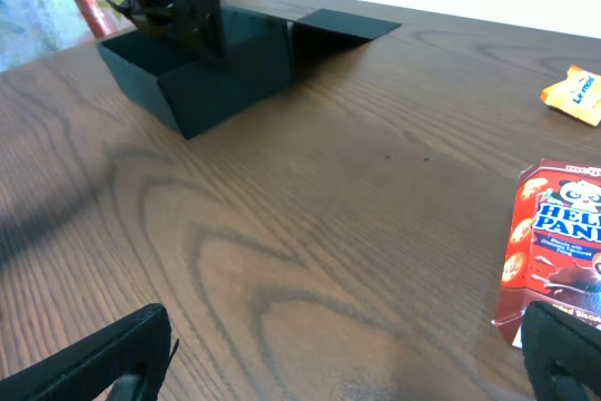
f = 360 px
<question>L/R offset to the yellow cracker packet from the tips? Reply in plain English.</question>
<answer>Approximately 24.6cm right.</answer>
<question>Robot, how far forward along the gripper's pointing direction is the Hello Panda box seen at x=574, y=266 from your fingertips? Reply in plain English.</question>
<answer>About 10.1cm along the axis.</answer>
<question>does the tool need to go right to center on the Hello Panda box</question>
<answer>yes</answer>
<question>What is the depth value of the yellow cracker packet? Reply in plain English.</question>
<answer>The depth is 36.7cm.</answer>
